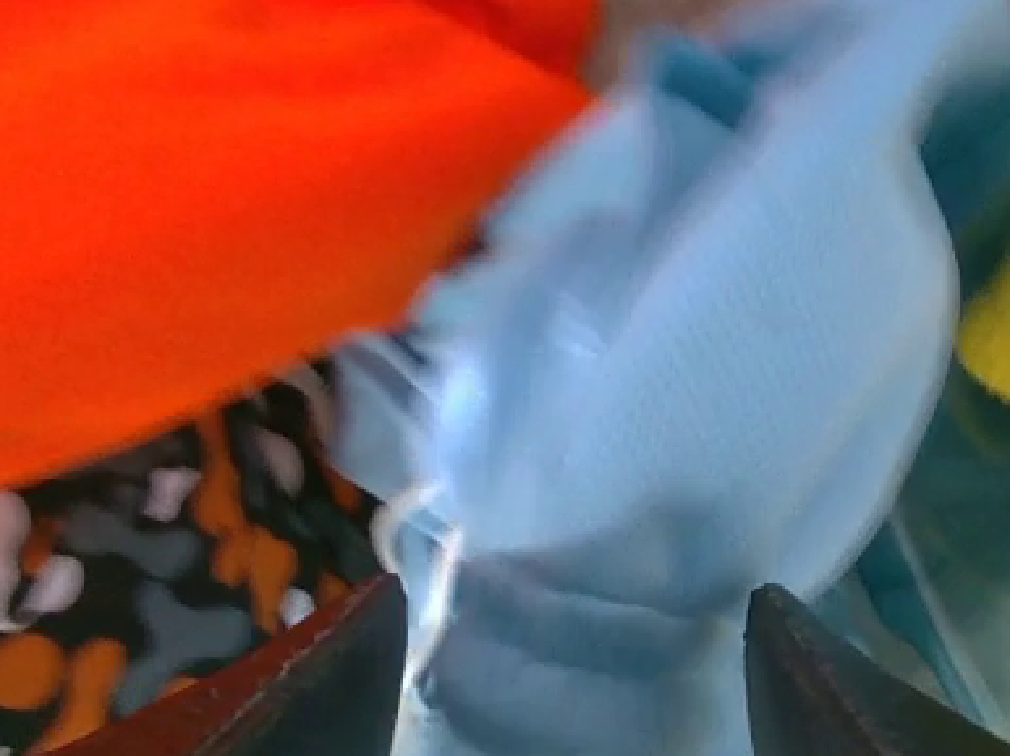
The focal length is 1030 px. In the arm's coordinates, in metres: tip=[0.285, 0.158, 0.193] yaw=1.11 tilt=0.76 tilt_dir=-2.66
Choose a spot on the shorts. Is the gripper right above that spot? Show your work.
Shorts: pixel (665, 427)
Going straight down, the gripper lands at: (605, 576)
Gap right in the picture ~ 0.003 m
Gap up in the picture ~ 0.021 m
Picture right, in the arm's axes = (cos(yaw), sin(yaw)) = (cos(1.11), sin(1.11)) = (0.445, 0.896)
Picture up, in the arm's axes = (-sin(yaw), cos(yaw)) = (-0.896, 0.445)
Move = gap right * picture right + gap up * picture up = 0.003 * (0.445, 0.896) + 0.021 * (-0.896, 0.445) = (-0.017, 0.012) m
Target = tip + move = (0.285, 0.158) + (-0.017, 0.012) = (0.268, 0.170) m
Length of the move = sqrt((-0.017)**2 + 0.012**2) = 0.021 m
Lined up (within 0.02 m)? 0.021 >= 0.02, so no
